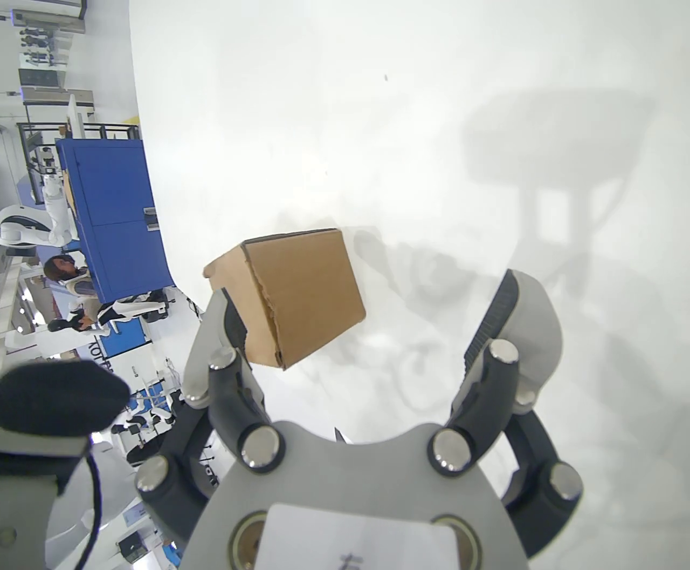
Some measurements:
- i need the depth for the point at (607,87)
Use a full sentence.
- As far as I can tell, the point at (607,87) is 9.5 cm from the camera.
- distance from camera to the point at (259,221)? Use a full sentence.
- The distance from the camera to the point at (259,221) is 28.4 cm.
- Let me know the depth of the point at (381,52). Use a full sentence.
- In camera coordinates, the point at (381,52) has a depth of 15.1 cm.
